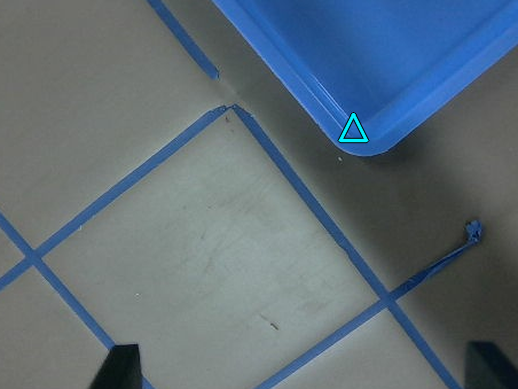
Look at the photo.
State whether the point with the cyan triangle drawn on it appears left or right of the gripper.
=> right
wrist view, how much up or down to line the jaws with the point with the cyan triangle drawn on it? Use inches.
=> 2.0 inches up
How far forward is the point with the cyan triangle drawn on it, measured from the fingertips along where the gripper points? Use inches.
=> 12.3 inches
